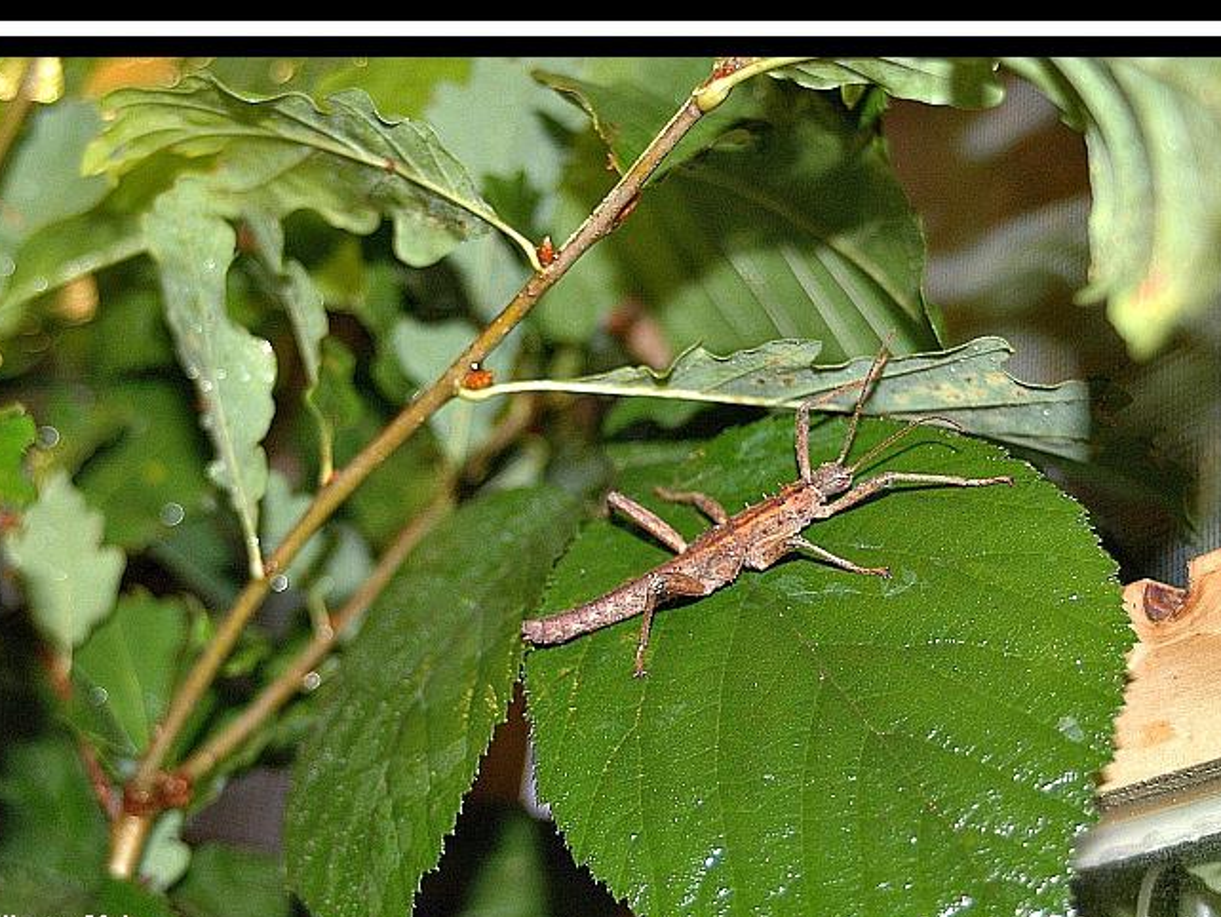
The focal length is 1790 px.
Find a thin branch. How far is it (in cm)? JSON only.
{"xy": [383, 451], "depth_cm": 32.0}
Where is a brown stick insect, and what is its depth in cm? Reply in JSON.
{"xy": [744, 529], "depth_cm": 31.3}
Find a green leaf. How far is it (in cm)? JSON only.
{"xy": [892, 394], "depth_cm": 30.5}
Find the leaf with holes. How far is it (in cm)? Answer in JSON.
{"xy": [839, 710], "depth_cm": 27.1}
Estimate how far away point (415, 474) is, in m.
0.425
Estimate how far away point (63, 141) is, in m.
0.413
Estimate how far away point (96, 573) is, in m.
0.384
